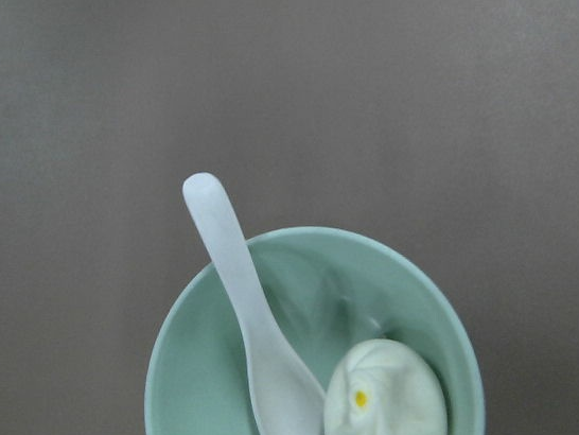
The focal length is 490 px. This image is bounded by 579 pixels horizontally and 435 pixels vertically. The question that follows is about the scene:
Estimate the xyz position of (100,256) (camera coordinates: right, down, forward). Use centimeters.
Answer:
(-11.4, 2.3, 29.6)

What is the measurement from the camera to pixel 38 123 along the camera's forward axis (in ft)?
1.111

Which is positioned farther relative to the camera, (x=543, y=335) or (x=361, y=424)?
(x=543, y=335)

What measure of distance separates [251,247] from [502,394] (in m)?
0.130

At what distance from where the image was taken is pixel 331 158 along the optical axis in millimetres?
273

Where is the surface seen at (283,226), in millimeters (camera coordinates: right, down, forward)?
(-3, 5, 270)

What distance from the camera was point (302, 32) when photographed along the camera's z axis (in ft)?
0.988

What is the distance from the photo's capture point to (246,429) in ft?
0.748

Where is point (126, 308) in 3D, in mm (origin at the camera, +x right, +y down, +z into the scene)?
(-93, 52, 282)

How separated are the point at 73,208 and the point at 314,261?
0.175 m

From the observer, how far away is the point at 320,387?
0.231m

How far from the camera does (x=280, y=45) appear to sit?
303 millimetres

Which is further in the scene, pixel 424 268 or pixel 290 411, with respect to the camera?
pixel 424 268

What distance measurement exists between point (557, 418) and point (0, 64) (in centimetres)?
41.7

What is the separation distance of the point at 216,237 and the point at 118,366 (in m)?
0.126

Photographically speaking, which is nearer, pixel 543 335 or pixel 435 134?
pixel 543 335

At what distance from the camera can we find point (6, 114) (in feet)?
1.146

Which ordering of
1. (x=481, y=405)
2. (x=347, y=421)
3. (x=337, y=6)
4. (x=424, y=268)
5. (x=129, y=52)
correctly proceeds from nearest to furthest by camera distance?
(x=481, y=405) → (x=347, y=421) → (x=424, y=268) → (x=337, y=6) → (x=129, y=52)

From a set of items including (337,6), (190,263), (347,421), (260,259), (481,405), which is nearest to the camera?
(481,405)

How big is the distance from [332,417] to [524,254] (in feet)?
0.389

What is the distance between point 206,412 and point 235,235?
3.29 inches

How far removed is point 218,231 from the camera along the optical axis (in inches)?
7.77

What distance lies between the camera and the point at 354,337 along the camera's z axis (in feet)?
0.777
